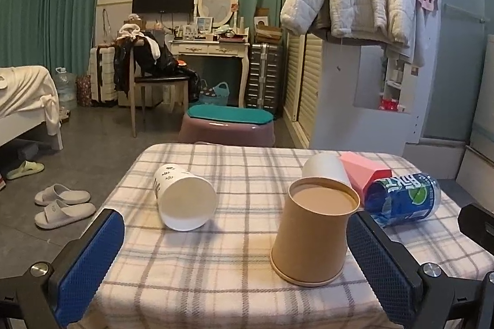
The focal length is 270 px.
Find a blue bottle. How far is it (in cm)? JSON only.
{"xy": [399, 198], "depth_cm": 29.8}
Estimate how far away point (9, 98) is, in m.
1.078
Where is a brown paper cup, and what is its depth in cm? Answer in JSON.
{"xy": [309, 249], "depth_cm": 23.1}
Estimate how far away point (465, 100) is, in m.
1.315
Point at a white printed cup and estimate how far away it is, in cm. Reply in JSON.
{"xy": [187, 200], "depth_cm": 31.0}
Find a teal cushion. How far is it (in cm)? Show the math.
Position in the image: (201, 110)
Endpoints: (188, 110), (273, 118)
Apparent size = √((273 - 188)² + (118 - 110)²) = 85 px
True size ≈ 31.3 cm
Distance = focal length · true size / apparent size = 270 · 31.3 / 85 = 99.4 cm
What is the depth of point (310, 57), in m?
1.866
